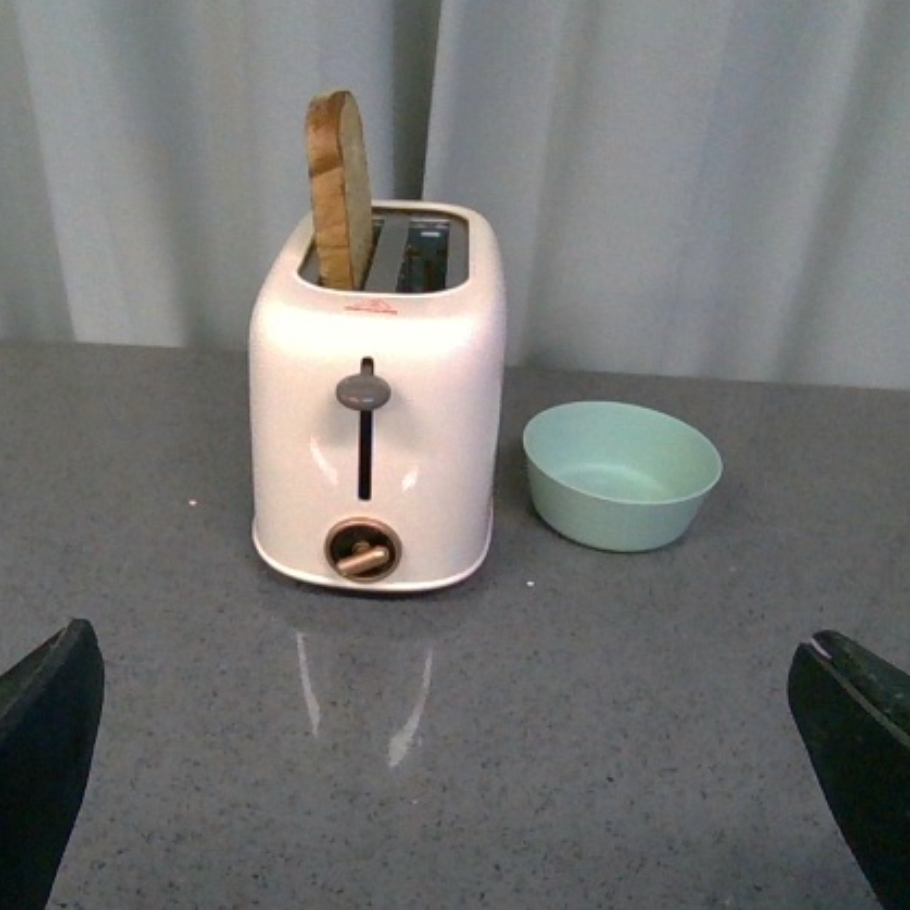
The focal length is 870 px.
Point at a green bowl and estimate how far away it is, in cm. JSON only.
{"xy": [620, 472], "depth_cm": 58.3}
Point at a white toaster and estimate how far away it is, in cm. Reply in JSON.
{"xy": [376, 409], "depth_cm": 37.8}
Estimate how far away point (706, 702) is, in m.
0.41
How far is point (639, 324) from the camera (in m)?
0.71
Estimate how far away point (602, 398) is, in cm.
69.9
